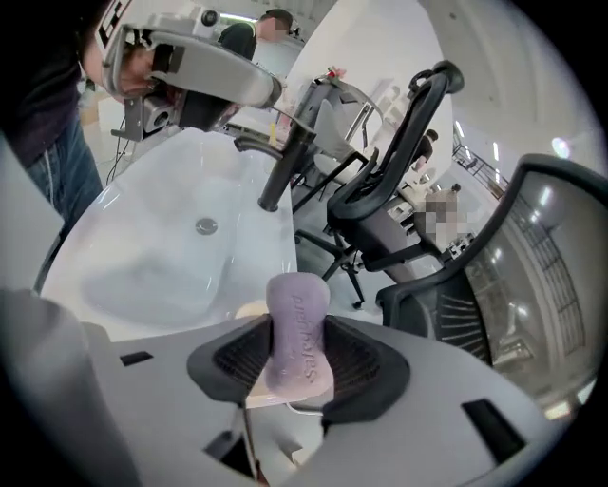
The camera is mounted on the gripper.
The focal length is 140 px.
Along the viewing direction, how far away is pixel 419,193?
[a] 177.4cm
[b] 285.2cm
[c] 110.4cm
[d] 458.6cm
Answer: [b]
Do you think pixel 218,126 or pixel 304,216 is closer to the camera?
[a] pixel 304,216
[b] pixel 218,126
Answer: [b]
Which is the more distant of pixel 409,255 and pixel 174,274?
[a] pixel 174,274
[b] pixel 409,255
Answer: [b]
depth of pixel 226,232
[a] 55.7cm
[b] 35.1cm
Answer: [b]
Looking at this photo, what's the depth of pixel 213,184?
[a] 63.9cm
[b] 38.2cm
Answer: [b]
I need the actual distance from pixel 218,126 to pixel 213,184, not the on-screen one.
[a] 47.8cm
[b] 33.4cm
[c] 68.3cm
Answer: [b]
